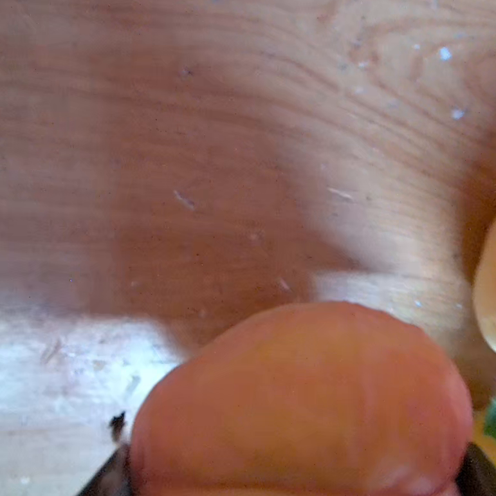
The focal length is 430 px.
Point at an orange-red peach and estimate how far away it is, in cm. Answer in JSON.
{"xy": [303, 435], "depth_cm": 7.2}
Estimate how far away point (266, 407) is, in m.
0.075
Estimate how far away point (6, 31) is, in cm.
9.7
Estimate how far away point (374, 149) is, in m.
0.132
